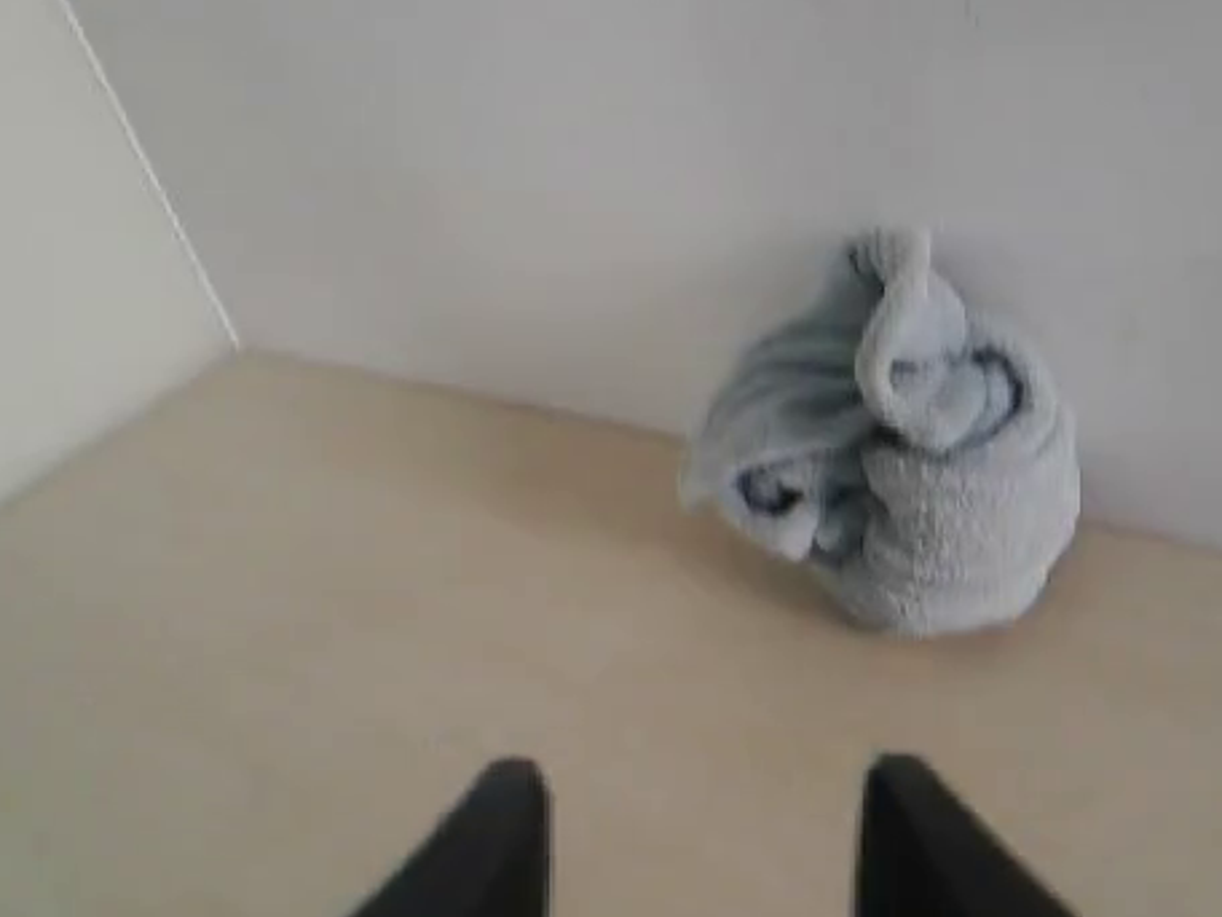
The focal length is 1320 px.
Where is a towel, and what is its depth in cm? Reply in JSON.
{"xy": [888, 441], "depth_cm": 55.5}
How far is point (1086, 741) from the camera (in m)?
0.532
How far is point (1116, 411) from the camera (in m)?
0.596
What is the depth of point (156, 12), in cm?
82.6
